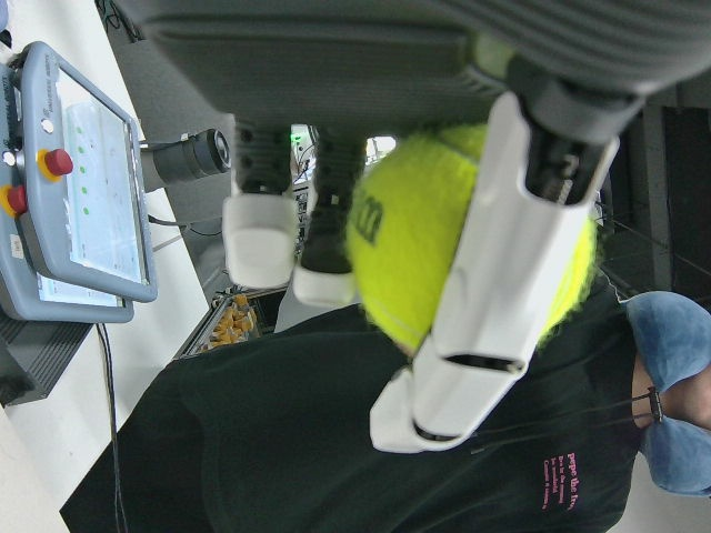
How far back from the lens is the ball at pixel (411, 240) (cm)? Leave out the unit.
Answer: 10.1
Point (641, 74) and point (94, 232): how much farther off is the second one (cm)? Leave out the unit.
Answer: 52.2
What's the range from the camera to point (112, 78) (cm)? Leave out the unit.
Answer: 105.2
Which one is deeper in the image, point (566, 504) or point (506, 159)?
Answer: point (566, 504)
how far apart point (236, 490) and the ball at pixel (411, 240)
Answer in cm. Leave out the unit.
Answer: 70.3
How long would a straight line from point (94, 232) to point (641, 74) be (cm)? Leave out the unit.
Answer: 61.8
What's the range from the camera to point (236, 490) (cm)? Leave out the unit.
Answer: 70.4
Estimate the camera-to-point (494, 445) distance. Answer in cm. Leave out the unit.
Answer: 75.3
